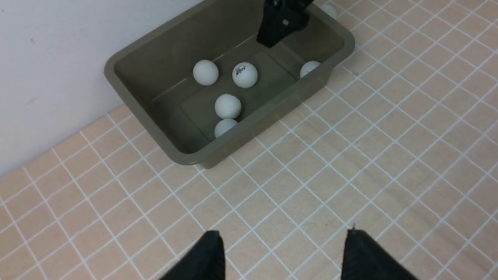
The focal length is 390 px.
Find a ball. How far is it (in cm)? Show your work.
Pixel: (205, 70)
Edge pixels: (205, 59), (205, 85)
Size in pixels = 85 - 59 = 26 px
True size ~ 4.0 cm
Depth = focal length * true size / size in pixels = 390 * 4.0 / 26 = 60.0 cm
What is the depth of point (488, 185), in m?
0.528
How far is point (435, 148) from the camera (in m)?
0.560
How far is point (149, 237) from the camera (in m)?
0.528
